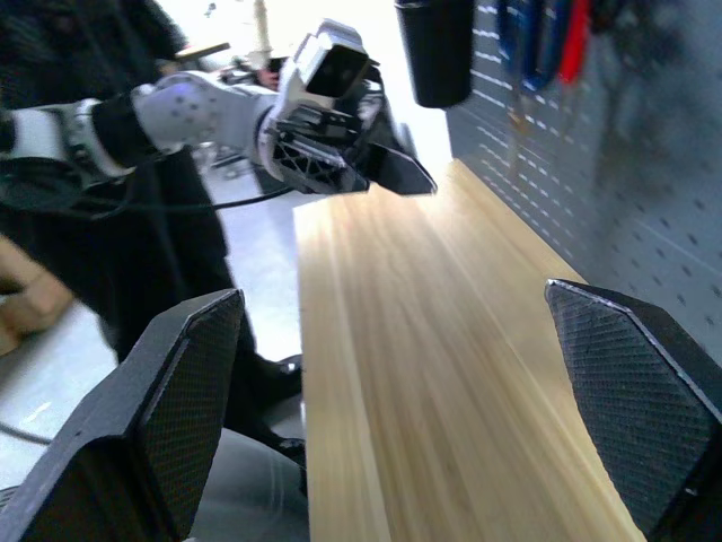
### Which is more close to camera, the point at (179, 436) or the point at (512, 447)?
From the camera's viewpoint, the closer of the point at (179, 436) and the point at (512, 447) is the point at (179, 436).

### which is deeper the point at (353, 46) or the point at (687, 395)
When the point at (353, 46) and the point at (687, 395) are compared by camera distance, the farther is the point at (353, 46).

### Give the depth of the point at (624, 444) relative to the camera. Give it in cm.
From the viewpoint of this photo, the point at (624, 444) is 7.5 centimeters away.

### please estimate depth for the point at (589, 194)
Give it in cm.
The camera sees the point at (589, 194) at a depth of 39.9 centimeters.

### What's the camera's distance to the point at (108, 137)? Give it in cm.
The camera is separated from the point at (108, 137) by 37.3 centimeters.

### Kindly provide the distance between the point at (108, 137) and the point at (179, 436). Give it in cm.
The point at (179, 436) lies at a distance from the point at (108, 137) of about 38.1 centimeters.

